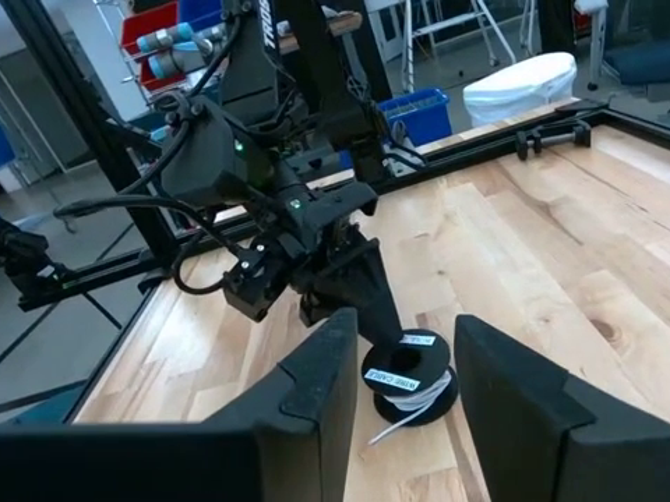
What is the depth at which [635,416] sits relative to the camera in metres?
0.06

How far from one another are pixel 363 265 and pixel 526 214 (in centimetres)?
26.9

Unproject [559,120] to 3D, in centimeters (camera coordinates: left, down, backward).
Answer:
(-34.1, -19.9, -66.4)

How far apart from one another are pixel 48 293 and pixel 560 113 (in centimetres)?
90.1

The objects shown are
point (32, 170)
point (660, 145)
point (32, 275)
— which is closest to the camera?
point (660, 145)

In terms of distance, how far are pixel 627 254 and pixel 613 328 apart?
101 mm

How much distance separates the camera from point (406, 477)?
0.29m

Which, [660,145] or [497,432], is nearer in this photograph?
[497,432]

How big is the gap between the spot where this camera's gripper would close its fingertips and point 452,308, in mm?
321

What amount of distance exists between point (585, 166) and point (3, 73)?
583.5cm

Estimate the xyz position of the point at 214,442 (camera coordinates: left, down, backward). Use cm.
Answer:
(0.9, 1.5, -3.5)

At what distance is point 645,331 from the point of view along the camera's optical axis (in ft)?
1.03

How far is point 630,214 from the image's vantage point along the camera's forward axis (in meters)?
0.44

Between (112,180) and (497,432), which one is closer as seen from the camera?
(497,432)

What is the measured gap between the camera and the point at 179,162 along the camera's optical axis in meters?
0.30

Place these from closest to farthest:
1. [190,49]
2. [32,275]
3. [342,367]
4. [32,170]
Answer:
[342,367], [32,275], [190,49], [32,170]

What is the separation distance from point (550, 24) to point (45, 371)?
422.9 centimetres

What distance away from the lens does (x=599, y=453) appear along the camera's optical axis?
5.0 centimetres

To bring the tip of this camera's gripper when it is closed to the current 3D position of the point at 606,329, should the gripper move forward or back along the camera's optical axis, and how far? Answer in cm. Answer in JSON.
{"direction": "forward", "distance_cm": 22.0}

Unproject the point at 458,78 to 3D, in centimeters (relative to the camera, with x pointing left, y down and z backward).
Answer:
(-123.9, -172.5, -444.5)

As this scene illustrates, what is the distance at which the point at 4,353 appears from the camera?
2523mm

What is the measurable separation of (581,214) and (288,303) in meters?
0.34

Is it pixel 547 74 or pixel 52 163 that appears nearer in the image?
pixel 547 74

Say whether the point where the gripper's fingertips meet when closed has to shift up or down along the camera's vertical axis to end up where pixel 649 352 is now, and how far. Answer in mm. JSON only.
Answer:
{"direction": "down", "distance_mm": 51}

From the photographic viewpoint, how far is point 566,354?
0.32m

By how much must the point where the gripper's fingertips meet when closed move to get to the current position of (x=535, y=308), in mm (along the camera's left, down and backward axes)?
(-153, 30, -267)

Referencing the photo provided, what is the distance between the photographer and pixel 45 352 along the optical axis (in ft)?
7.95
